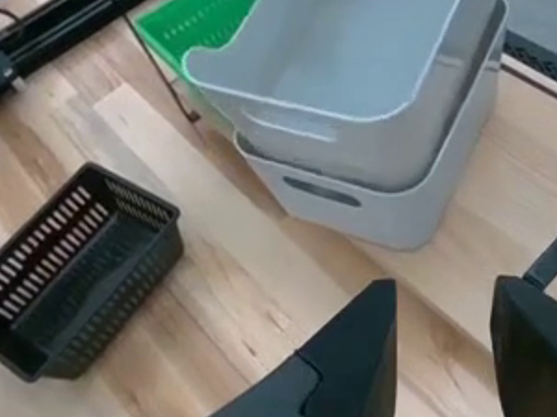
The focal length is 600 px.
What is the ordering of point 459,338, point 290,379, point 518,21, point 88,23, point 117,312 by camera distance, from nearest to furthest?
point 290,379 → point 459,338 → point 117,312 → point 88,23 → point 518,21

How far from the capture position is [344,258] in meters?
0.48

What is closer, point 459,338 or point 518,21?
point 459,338

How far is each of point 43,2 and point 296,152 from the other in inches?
22.86

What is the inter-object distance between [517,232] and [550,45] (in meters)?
1.44

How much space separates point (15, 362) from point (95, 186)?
0.515ft

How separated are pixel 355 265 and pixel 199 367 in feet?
0.46

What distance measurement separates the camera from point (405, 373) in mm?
419

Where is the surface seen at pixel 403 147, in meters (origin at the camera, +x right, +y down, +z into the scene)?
(0.071, -0.035, 0.335)

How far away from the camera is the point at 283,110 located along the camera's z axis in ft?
1.08

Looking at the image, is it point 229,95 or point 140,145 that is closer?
point 229,95

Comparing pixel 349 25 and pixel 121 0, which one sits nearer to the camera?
pixel 349 25

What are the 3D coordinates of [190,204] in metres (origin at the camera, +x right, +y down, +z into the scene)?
(-0.076, -0.004, 0.562)

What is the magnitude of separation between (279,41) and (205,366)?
24.7 centimetres

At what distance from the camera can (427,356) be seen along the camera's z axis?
41.9 cm

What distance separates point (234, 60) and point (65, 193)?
0.685ft

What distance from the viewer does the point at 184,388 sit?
0.46m

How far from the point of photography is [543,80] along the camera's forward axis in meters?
0.51

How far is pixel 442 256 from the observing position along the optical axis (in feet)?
1.34

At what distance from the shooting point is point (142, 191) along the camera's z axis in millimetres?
511

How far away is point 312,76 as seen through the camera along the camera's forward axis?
1.471 feet

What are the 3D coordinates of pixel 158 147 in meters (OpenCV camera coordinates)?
(-0.113, -0.060, 0.616)

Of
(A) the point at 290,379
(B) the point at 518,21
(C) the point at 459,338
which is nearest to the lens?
(A) the point at 290,379
